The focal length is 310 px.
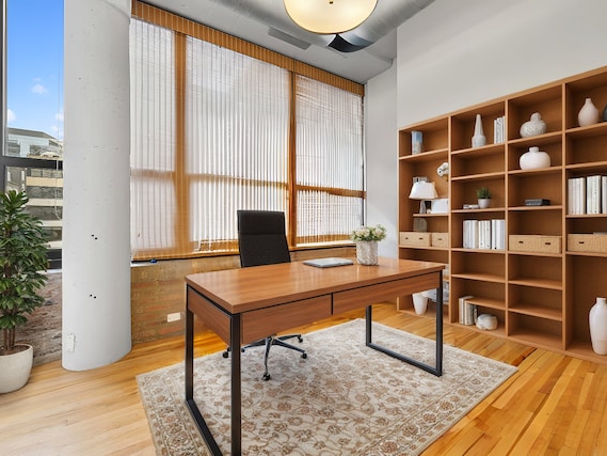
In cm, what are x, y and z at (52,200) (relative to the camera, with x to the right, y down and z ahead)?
(-225, -25, 271)

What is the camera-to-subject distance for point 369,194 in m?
4.95

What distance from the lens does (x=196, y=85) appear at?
11.0 ft

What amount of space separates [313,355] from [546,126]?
303cm

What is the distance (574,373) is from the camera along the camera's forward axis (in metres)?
2.26

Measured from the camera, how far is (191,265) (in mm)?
3203

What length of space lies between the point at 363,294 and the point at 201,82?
295cm

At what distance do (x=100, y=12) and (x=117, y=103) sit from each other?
0.68 m

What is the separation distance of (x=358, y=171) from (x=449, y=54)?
1975mm

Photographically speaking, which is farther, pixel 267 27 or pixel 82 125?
pixel 267 27

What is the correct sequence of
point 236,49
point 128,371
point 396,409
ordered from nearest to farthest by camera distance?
1. point 396,409
2. point 128,371
3. point 236,49

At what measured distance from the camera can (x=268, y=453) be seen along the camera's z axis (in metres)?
1.50

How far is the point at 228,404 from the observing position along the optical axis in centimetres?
190

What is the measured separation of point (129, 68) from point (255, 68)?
1.56 m

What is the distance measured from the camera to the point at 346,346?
278 cm

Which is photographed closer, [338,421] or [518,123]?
[338,421]

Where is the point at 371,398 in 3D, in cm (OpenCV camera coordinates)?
(43, 109, 195)

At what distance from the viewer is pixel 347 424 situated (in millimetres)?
1711

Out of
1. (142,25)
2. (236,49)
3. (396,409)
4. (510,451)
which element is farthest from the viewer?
(236,49)

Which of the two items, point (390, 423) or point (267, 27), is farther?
point (267, 27)

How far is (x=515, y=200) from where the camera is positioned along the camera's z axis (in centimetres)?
301

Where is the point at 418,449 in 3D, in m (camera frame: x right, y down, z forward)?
(0.57, 1.09, 1.52)

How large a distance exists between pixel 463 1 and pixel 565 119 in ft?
5.75
